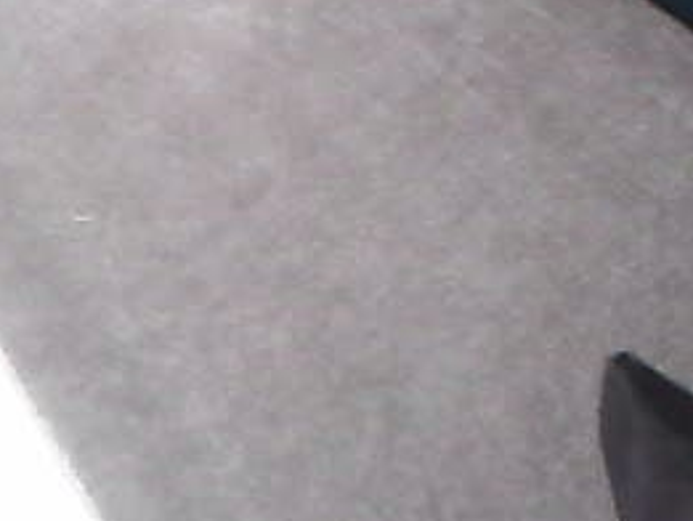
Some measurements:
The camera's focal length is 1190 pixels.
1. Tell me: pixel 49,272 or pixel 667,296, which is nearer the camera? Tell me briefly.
That would be pixel 667,296.
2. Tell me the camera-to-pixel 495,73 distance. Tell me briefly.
Close to 32.4 cm.
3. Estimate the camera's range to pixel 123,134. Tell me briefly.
About 36.0 cm from the camera.
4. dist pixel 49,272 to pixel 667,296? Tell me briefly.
roughly 17.2 cm
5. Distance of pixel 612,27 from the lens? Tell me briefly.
The depth is 31.7 cm.
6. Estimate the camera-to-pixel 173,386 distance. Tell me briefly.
Around 31.8 cm.
